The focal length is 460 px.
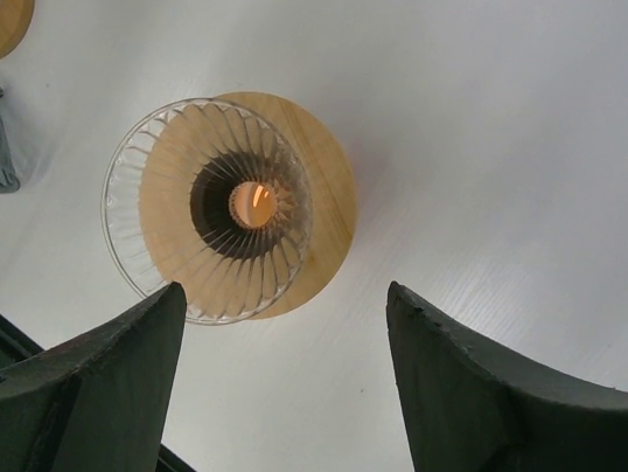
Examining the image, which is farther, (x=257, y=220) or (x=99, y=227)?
(x=99, y=227)

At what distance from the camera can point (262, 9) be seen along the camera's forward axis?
36.8 centimetres

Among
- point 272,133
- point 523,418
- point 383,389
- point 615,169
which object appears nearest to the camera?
point 523,418

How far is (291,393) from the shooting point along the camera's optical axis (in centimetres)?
39.1

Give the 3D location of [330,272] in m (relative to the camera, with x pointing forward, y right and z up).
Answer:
(0.233, 0.008, -0.019)

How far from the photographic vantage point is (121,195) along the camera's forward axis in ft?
0.792

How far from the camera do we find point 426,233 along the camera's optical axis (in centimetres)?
36.0

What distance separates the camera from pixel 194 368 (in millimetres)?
406

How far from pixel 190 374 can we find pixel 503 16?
1.265ft

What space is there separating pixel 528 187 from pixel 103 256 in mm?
364

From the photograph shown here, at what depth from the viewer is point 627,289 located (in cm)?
33.8

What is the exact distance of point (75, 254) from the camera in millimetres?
418

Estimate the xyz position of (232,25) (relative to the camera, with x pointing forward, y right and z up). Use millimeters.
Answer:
(373, -67, 174)

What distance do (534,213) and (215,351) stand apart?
28.3 centimetres

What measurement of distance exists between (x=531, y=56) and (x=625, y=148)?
0.307 feet

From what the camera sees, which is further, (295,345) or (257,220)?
(295,345)

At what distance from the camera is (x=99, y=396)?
80mm

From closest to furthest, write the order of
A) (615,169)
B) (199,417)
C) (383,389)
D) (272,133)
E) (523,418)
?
(523,418) → (272,133) → (615,169) → (383,389) → (199,417)

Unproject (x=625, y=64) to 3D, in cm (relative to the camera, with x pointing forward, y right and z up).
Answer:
(32.6, 21.9, 12.1)

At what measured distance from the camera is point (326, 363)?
38.3 centimetres

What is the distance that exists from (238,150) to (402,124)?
165 millimetres

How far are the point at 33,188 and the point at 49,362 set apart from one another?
40.9cm

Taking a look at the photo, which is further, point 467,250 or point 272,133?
point 467,250
